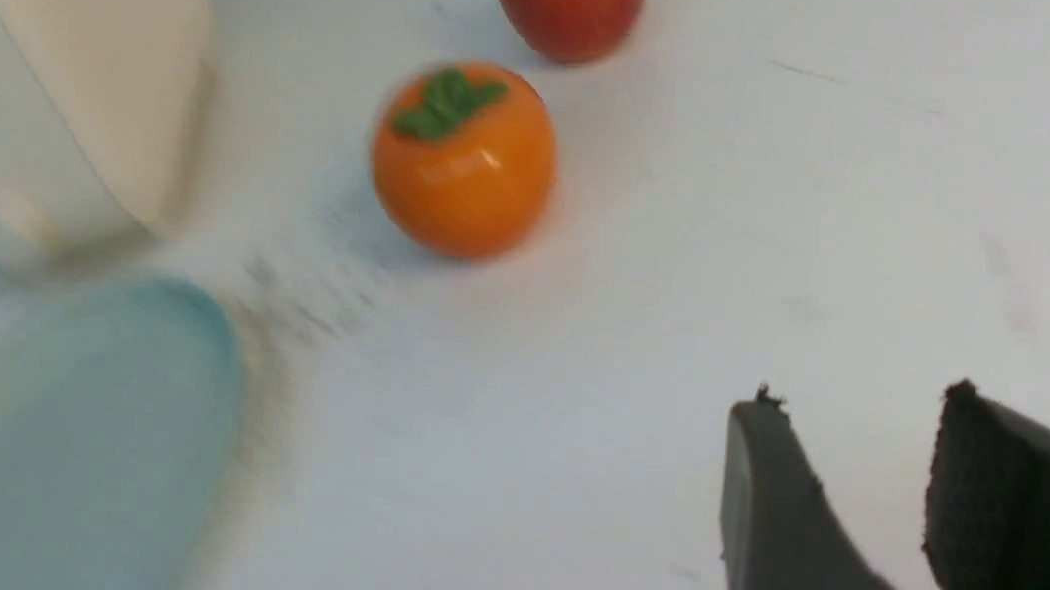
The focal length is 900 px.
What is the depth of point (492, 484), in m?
0.308
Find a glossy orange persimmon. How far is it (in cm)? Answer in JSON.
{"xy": [467, 141], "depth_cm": 35.9}
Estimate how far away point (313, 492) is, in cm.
33.3
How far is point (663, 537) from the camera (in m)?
0.272
